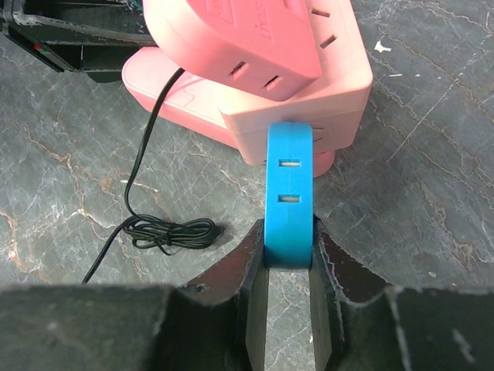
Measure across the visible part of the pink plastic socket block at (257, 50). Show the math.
True size ≈ 4.9 cm
Edge pixels: (162, 50), (315, 50)
Apparent size = 315 - 162 = 153 px
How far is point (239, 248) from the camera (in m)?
0.106
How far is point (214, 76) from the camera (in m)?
0.098
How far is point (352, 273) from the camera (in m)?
0.085
